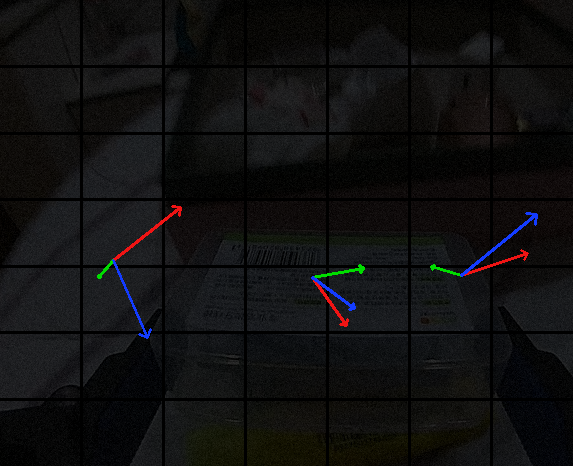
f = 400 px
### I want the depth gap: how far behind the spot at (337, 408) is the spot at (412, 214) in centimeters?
~6.3cm.

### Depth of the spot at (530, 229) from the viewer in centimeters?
~16.5cm.

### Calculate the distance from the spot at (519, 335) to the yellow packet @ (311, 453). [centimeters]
~7.0cm.

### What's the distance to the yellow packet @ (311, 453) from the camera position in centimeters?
~11.0cm.

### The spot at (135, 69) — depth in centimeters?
~97.8cm.

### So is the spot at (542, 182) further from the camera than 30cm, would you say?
No.

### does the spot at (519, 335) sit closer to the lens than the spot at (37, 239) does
Yes.

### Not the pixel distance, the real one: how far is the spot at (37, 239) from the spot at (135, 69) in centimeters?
~93.9cm.

